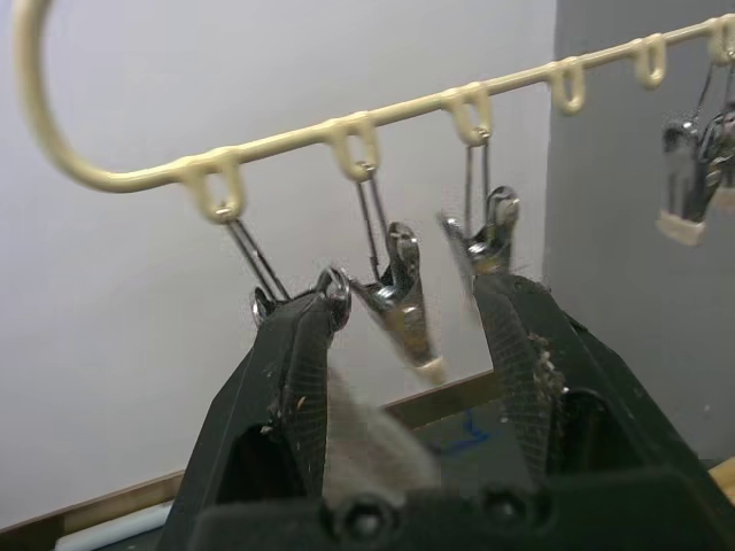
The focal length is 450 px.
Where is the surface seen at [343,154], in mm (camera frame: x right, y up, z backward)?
(-12, 50, -184)

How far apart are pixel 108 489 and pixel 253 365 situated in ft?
3.570

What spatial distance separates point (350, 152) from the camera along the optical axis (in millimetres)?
191

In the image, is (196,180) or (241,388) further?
(196,180)

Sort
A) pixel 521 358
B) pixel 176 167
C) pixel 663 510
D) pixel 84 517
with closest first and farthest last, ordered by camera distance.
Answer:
pixel 663 510 → pixel 521 358 → pixel 176 167 → pixel 84 517

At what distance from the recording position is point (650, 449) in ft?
0.198

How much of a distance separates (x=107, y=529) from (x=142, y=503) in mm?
75

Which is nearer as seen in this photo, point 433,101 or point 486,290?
point 486,290

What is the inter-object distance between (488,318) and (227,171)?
0.122 metres

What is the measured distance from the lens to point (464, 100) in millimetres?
203

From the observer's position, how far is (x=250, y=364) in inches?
2.98

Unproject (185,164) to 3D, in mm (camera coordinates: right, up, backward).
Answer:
(-69, 41, -165)

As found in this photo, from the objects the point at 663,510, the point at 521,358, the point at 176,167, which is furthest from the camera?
the point at 176,167

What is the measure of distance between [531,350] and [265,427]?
43mm

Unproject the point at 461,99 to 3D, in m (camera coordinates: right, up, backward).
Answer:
(0.040, 0.080, -0.202)

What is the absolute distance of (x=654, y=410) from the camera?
0.065 meters

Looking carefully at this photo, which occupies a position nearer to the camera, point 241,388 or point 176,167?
point 241,388

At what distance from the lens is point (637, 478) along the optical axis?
56mm

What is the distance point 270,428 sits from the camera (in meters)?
0.066

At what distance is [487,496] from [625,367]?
0.030 metres

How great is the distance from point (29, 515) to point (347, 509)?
45.98 inches

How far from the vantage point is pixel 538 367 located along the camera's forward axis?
71 mm

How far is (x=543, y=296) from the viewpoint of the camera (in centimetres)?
8.7
